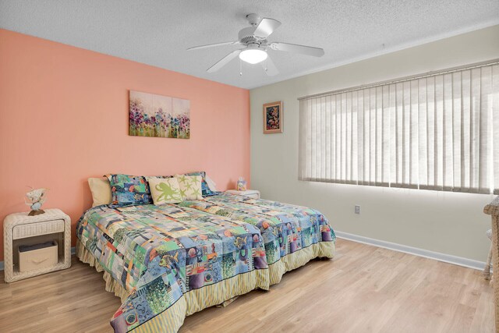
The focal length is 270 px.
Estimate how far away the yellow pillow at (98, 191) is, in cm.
328.9
